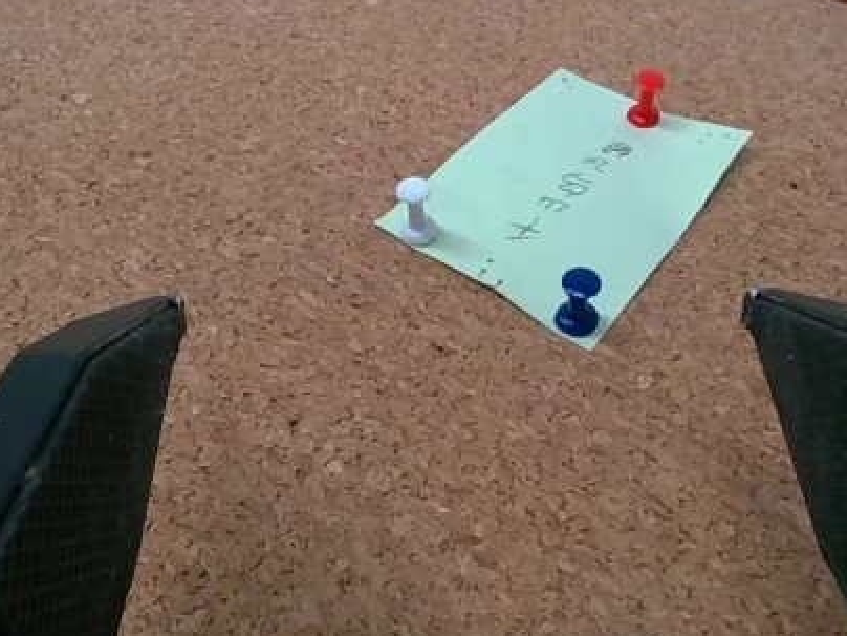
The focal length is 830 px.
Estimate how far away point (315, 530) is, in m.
0.12
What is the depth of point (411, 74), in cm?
20.9
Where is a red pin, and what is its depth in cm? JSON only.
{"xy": [646, 99], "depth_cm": 19.3}
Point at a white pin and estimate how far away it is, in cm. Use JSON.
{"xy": [414, 206], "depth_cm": 15.9}
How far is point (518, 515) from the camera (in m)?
0.12
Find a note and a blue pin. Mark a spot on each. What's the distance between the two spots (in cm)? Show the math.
Note: at (569, 198), depth ≈ 17.6 cm
Blue pin: at (577, 303), depth ≈ 14.5 cm
Offset in the image plane ≈ 2.1 cm
Depth offset = 17.6 - 14.5 = 3.1 cm
Total distance = √(offset in the image plane² + depth offset²) = √(2.1² + 3.1²) = 3.7 cm
